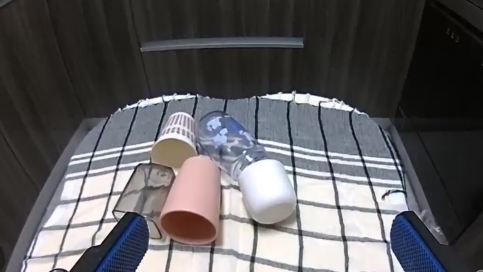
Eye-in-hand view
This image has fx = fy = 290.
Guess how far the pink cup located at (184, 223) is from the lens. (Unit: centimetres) 36.9 centimetres
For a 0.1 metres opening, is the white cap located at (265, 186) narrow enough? yes
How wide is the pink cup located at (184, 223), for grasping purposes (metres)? 0.068 metres
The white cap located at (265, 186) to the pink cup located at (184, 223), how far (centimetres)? 12.2 centimetres
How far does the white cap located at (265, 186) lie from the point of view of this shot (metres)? 0.363 metres
